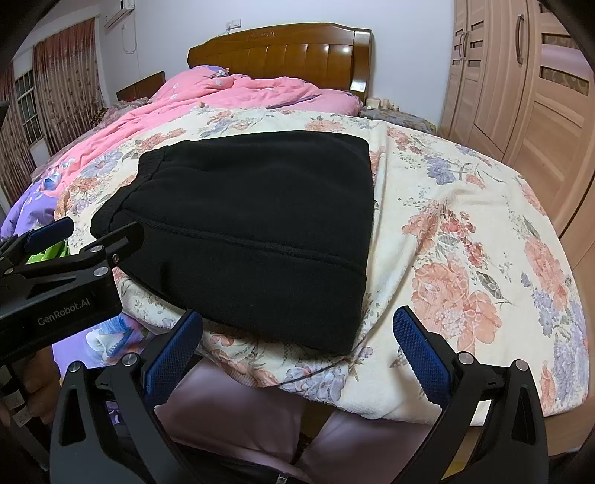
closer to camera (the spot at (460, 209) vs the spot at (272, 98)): the spot at (460, 209)
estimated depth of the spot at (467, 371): 0.055 m
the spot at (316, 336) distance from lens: 0.134 m
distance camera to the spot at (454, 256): 0.215 m
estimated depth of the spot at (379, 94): 1.462 m
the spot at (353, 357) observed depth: 0.158 m
